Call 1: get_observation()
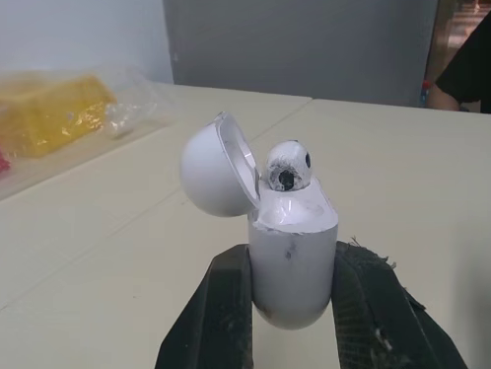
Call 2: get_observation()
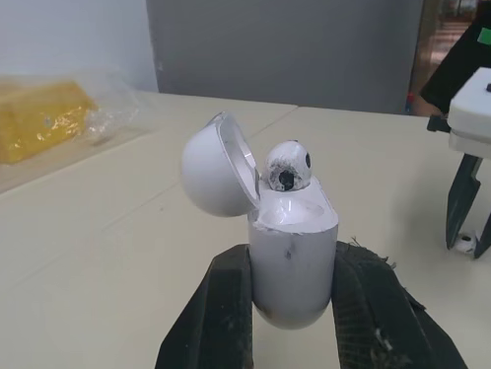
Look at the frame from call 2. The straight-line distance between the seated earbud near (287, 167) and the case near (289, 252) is 2 centimetres.
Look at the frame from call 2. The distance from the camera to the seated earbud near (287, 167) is 8 centimetres.
